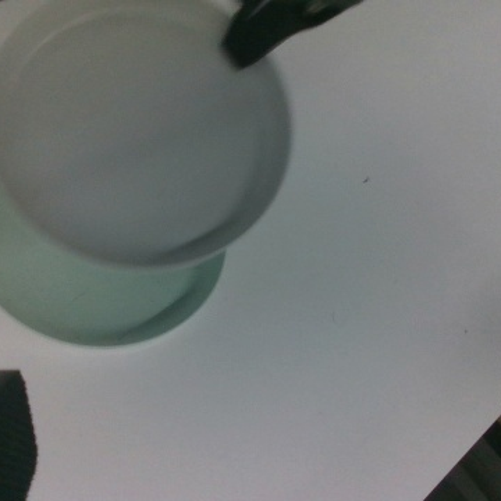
Input: Fingertips to the grey bowl at (132, 132): how far? [cm] Leave out the unit.
Output: 30.3
Input: Could you estimate how far the mint bowl at (56, 299) is from the fingertips of the gripper? [cm] Leave out the unit.
Output: 36.2
